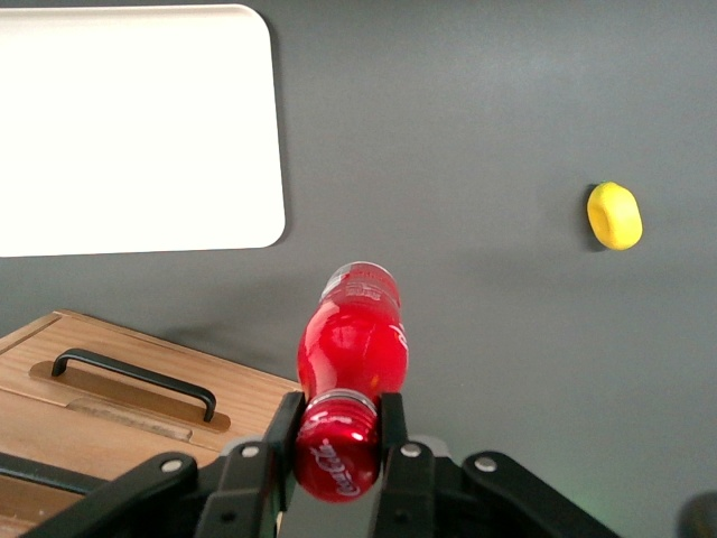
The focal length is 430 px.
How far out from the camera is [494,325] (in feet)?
1.920

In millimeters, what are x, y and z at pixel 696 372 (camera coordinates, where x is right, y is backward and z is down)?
(483, -621, 150)

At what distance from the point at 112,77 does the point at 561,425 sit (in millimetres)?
746

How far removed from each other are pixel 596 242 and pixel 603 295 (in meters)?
0.076

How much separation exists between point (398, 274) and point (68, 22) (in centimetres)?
46.1

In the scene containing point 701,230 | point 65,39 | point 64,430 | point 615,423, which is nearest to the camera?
point 64,430

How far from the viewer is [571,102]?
50.2 cm

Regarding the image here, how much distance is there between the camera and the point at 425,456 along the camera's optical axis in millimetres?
105

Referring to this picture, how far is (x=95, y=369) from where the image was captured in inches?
18.16

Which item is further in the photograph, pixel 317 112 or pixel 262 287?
pixel 262 287

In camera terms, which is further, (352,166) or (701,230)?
(701,230)

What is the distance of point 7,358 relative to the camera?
43.9 cm

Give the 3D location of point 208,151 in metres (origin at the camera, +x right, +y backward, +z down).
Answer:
(-0.181, -0.502, -0.137)

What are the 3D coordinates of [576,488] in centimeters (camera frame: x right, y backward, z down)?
(33.6, -67.7, 34.6)

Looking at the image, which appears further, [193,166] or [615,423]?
[615,423]

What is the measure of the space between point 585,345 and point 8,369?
686mm

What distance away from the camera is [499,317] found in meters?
0.582

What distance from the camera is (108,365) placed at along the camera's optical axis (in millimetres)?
447

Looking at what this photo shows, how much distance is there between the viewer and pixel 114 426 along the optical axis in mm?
411

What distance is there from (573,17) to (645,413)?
55.5cm

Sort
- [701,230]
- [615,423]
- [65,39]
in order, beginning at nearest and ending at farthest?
[65,39], [701,230], [615,423]

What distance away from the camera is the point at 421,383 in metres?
0.609

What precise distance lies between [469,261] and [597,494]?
45.8 cm
